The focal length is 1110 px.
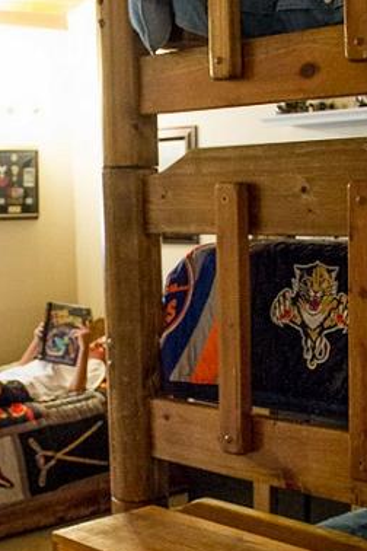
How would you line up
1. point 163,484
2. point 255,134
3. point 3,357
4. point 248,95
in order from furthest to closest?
point 3,357 → point 255,134 → point 163,484 → point 248,95

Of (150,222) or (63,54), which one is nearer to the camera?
(150,222)

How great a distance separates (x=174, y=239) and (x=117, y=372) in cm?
328

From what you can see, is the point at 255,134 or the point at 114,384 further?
the point at 255,134

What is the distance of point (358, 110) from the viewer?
4.39m

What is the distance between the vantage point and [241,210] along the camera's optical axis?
208cm

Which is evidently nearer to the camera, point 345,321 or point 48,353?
point 345,321

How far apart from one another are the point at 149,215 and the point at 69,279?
4275 mm

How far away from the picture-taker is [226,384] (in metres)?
2.14

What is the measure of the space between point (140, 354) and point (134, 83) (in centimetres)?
56

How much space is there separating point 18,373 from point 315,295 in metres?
3.50

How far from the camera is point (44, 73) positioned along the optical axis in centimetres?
638

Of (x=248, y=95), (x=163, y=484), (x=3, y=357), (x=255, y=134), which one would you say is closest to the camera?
(x=248, y=95)

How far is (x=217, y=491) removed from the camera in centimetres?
430

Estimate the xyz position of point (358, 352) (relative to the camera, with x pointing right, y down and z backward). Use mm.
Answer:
(293, 129, -1887)

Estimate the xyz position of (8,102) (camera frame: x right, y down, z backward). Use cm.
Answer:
(-98, -96, -620)

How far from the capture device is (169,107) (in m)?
2.24

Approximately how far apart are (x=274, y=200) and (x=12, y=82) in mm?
4425

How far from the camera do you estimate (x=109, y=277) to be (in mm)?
2357

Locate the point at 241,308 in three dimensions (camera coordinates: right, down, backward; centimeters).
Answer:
(11, 6, -210)

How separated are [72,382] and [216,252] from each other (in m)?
3.17

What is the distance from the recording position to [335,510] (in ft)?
12.3

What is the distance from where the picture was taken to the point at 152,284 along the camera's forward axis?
7.75 feet
